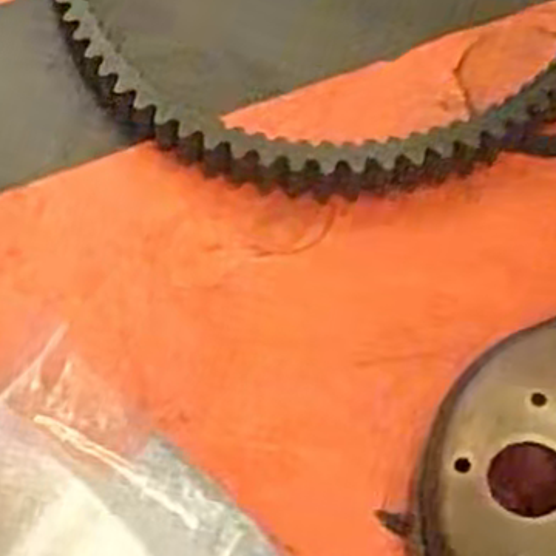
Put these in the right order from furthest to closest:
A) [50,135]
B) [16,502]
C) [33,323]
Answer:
[50,135] > [33,323] > [16,502]

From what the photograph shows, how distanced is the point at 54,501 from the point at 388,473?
4.75 inches

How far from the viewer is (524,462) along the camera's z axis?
1.262 ft

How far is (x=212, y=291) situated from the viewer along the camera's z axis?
0.46 meters

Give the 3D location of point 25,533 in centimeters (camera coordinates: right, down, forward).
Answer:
(-8.4, 8.5, 37.9)

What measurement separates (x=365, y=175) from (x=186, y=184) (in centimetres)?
7.4

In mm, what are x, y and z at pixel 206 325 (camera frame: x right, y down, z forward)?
(-28, 18, 449)

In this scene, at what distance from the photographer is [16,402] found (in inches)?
15.39

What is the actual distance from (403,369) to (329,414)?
3.4 centimetres

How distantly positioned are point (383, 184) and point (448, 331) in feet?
0.21

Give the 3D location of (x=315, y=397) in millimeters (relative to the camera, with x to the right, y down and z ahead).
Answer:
(14, 44, 438)

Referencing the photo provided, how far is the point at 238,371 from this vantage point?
44.3 centimetres

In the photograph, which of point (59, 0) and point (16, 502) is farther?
point (59, 0)

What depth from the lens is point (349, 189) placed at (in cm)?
46.7

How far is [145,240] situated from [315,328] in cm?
7.7

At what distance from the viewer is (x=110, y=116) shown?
0.49 m

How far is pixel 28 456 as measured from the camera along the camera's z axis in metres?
0.38

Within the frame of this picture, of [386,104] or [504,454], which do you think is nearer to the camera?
[504,454]

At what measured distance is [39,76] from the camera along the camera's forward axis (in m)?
0.49

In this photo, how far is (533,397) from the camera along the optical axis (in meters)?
0.40

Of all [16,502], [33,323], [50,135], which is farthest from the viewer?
[50,135]

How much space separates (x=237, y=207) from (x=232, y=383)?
0.245 feet
